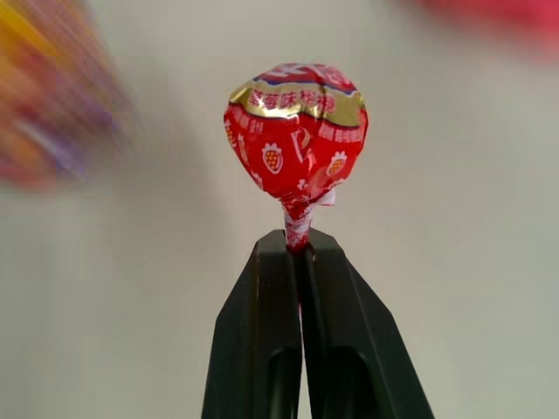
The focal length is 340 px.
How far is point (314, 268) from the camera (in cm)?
7.4
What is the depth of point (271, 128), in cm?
6.9
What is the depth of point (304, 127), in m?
0.068
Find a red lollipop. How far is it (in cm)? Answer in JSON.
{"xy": [297, 138], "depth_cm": 6.8}
